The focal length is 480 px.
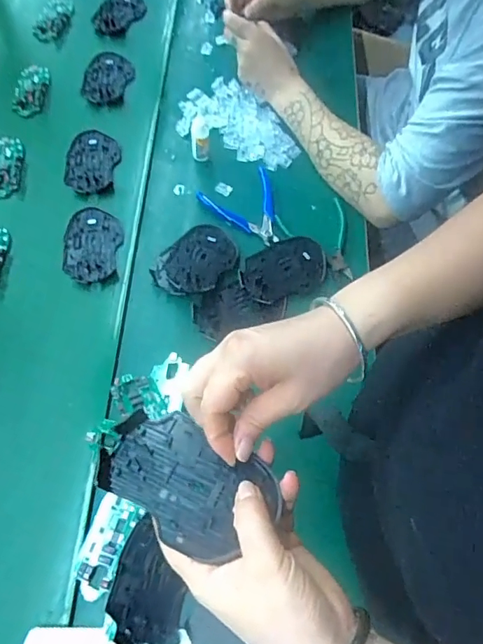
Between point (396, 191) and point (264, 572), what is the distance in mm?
483

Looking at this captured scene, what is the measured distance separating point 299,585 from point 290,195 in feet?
1.655

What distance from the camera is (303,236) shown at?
2.009 ft

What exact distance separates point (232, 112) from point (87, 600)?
0.641 meters

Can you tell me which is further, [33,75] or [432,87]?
[33,75]

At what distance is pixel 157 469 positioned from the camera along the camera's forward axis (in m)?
0.312

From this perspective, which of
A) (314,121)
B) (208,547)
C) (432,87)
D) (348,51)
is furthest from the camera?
(348,51)

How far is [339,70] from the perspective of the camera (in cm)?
80.9

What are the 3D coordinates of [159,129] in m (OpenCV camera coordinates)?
(-0.122, -0.286, 0.709)

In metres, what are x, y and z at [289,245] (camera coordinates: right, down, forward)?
(0.061, -0.097, 0.605)

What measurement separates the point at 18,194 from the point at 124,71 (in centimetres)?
26.8

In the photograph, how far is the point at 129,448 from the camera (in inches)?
12.55

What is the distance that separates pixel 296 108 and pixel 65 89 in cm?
35.7

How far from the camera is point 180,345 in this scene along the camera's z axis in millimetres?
553

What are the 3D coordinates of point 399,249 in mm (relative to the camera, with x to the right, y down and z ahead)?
(281, -129, 849)

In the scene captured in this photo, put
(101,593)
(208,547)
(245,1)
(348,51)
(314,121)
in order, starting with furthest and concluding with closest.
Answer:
(348,51) → (245,1) → (314,121) → (101,593) → (208,547)

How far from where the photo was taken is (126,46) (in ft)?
2.554

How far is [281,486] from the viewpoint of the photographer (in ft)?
0.979

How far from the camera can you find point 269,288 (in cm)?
58.0

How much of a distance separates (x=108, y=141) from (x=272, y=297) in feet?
1.122

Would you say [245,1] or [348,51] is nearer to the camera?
[245,1]

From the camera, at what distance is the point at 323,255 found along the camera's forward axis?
0.607 meters

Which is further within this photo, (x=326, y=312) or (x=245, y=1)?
(x=245, y=1)
